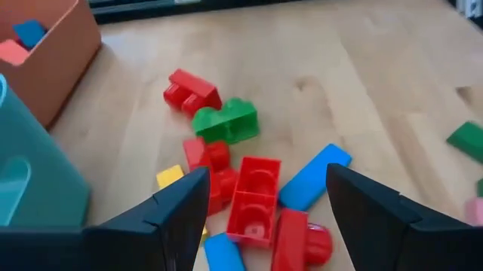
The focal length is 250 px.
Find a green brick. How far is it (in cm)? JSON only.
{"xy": [225, 120], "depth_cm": 23.5}
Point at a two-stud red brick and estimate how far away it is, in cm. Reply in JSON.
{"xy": [253, 199], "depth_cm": 17.9}
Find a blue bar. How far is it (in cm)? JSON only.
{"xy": [314, 177], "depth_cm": 20.7}
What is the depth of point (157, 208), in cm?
6.8
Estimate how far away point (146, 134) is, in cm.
27.4
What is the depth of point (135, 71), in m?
0.348
